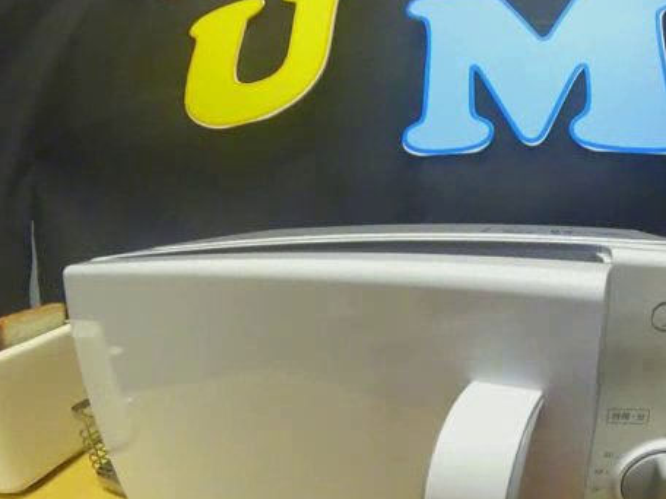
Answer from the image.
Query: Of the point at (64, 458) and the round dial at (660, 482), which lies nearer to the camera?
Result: It's the round dial at (660, 482).
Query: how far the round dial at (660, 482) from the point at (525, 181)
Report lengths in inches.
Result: Close to 16.8 in.
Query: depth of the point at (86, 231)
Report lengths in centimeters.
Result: The point at (86, 231) sits about 85.3 cm away.
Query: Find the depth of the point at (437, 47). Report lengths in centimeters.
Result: I'd estimate 55.9 cm.
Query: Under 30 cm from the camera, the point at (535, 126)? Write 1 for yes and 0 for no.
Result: 0
